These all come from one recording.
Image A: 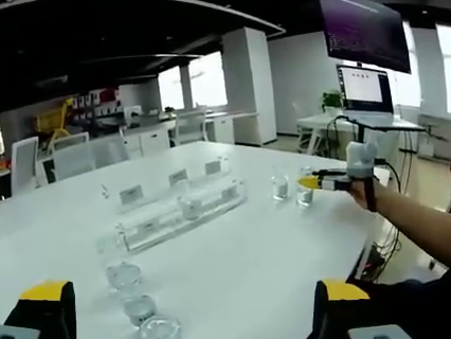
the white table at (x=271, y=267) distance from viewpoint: 34.8 cm
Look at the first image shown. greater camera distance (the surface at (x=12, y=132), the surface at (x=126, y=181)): the surface at (x=12, y=132)
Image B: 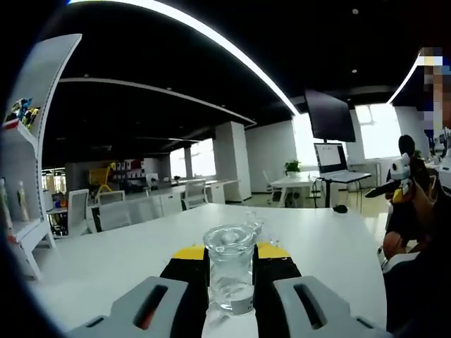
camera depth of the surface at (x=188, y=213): 107.4 cm
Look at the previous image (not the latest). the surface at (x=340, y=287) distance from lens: 9.1 cm
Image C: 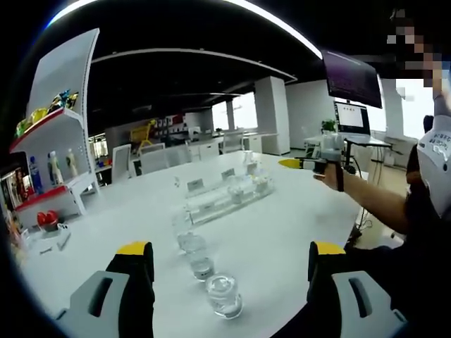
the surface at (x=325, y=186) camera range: 53.9 cm
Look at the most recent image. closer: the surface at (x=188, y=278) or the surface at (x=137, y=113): the surface at (x=188, y=278)
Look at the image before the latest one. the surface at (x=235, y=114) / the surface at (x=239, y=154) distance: 126.9 cm
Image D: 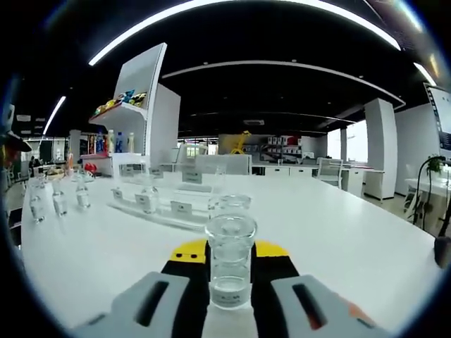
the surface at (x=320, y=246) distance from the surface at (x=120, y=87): 201.2 cm
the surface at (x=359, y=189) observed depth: 205.2 cm
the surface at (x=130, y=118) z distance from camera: 101.7 cm
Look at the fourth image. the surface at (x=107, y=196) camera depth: 40.2 cm
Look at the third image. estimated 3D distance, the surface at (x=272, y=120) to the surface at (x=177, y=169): 395.0 cm
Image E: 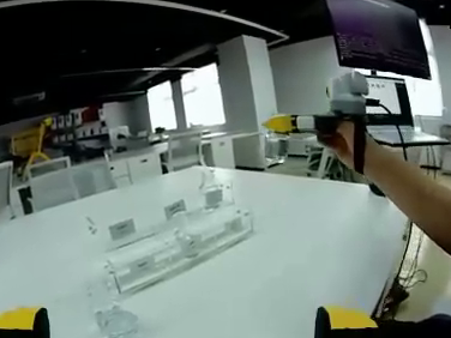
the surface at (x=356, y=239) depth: 50.0 cm
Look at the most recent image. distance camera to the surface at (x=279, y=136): 44.6 cm
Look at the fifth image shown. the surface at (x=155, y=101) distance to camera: 594.4 cm
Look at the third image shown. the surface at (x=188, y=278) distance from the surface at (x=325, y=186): 59.7 cm
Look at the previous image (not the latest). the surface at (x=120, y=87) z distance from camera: 114.2 cm
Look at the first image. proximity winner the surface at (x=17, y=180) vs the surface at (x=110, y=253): the surface at (x=110, y=253)
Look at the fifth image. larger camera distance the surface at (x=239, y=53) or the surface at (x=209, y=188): the surface at (x=239, y=53)
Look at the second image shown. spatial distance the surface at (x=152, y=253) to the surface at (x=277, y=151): 508.7 cm
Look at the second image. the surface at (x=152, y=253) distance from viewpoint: 46.4 cm
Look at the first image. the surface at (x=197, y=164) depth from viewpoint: 99.4 cm
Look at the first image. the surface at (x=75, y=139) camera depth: 193.7 cm
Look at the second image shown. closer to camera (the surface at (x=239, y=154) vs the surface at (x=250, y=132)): the surface at (x=239, y=154)
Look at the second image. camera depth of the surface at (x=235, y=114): 413.7 cm
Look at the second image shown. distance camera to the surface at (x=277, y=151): 504.2 cm
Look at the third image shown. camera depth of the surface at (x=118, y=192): 69.1 cm
